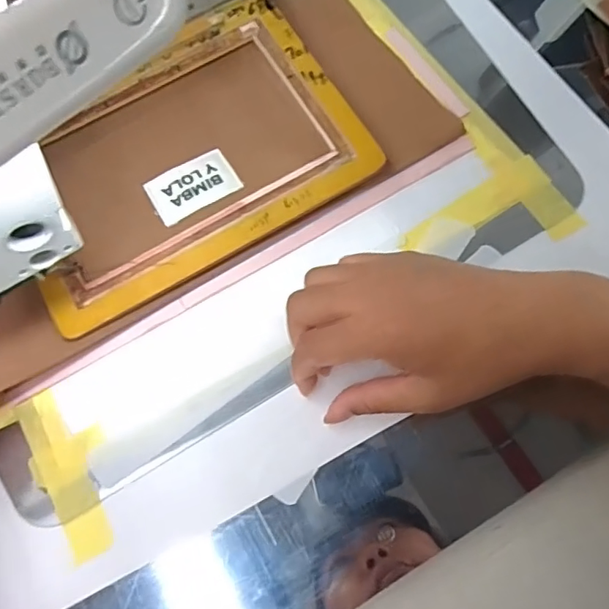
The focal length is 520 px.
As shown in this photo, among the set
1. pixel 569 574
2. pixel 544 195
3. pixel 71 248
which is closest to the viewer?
pixel 71 248

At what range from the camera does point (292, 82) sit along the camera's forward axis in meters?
0.361

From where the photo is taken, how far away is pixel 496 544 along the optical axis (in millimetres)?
289

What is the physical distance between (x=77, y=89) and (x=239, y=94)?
242mm

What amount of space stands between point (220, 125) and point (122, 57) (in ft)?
0.734

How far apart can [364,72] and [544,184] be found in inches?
5.91

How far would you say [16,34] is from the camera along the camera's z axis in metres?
0.136

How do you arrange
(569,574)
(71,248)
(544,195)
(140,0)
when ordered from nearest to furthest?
1. (140,0)
2. (71,248)
3. (569,574)
4. (544,195)

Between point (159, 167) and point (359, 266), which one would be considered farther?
point (159, 167)

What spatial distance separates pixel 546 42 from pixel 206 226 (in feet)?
1.333

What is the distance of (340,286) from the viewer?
27.8cm

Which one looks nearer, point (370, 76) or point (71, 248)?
point (71, 248)

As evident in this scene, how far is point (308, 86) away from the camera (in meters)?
0.357

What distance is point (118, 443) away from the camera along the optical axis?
1.010 ft

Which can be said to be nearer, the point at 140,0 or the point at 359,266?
the point at 140,0

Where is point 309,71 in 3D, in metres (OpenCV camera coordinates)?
(0.004, -0.160, 0.359)

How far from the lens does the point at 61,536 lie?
29.4 centimetres

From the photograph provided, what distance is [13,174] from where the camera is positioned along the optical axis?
0.213 metres

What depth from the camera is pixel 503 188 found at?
13.56 inches

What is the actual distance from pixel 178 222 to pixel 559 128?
265 millimetres

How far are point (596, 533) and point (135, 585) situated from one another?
0.847 feet

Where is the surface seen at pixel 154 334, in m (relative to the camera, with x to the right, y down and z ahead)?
(-0.094, 0.019, 0.326)

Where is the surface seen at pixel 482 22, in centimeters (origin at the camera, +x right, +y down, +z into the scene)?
(13.1, -20.9, 38.9)
